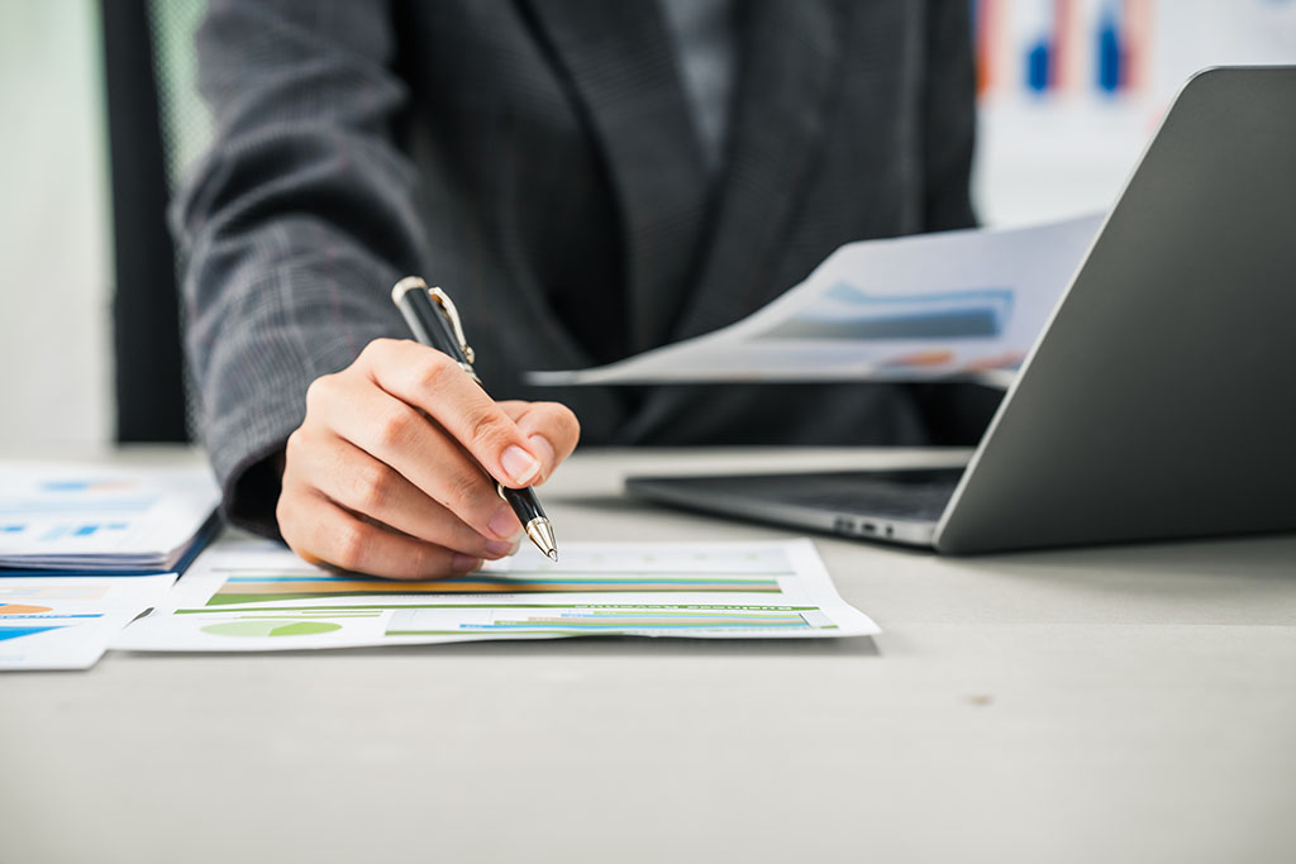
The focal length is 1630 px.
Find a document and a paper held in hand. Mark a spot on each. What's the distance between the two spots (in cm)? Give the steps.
Document: at (501, 597), depth ≈ 61.4 cm
Paper held in hand: at (885, 314), depth ≈ 71.9 cm
Gap in the image plane ≈ 19.7 cm
Depth gap = 71.9 - 61.4 = 10.5 cm
Distance = sqrt(gap in the image plane^2 + depth gap^2) = sqrt(19.7^2 + 10.5^2) = 22.3 cm
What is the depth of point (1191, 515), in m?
0.720
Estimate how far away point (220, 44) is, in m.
0.988
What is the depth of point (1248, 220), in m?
0.620
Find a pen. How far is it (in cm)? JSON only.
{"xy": [453, 343], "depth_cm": 70.9}
